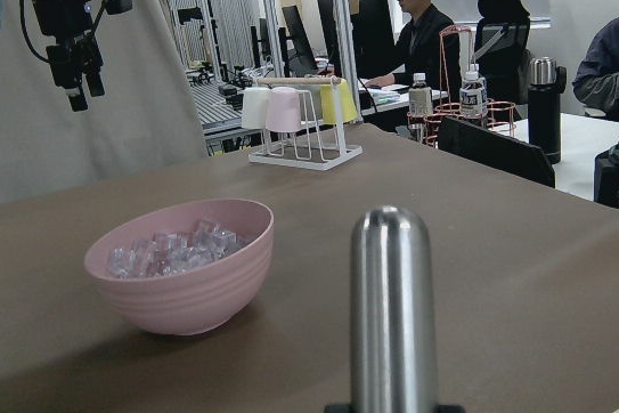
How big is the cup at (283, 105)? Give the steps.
Physical span ~ 9.2 cm
Endpoints: (283, 87), (283, 131)
Apparent span = 131 - 87 = 44 px
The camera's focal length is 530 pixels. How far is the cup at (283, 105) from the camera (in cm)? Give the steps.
Depth = focal length * physical span / apparent span = 530 * 9.2 / 44 = 110.8 cm
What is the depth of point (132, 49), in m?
1.716
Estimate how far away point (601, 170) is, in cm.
86.0
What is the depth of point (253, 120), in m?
1.133
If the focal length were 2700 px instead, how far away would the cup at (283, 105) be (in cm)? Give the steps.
Depth = focal length * physical span / apparent span = 2700 * 9.2 / 44 = 564.5 cm
